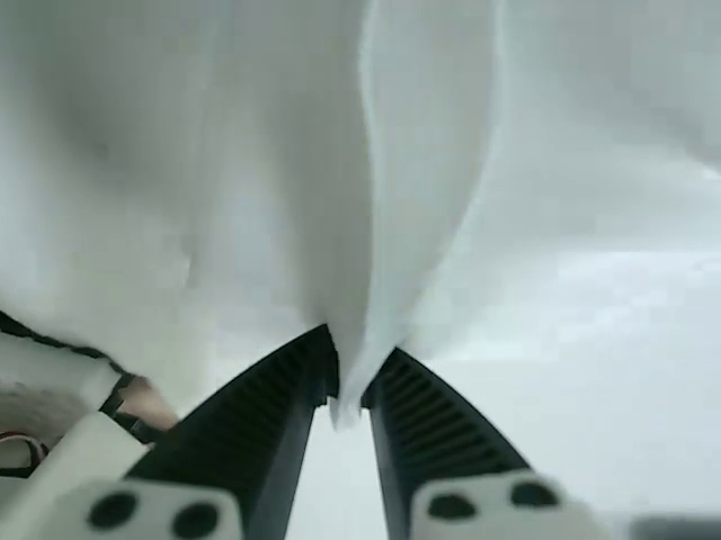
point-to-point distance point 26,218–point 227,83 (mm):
83
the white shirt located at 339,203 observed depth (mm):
123
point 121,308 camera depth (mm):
164
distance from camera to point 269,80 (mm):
112
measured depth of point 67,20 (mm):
113
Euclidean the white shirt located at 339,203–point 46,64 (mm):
77
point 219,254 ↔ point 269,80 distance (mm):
51
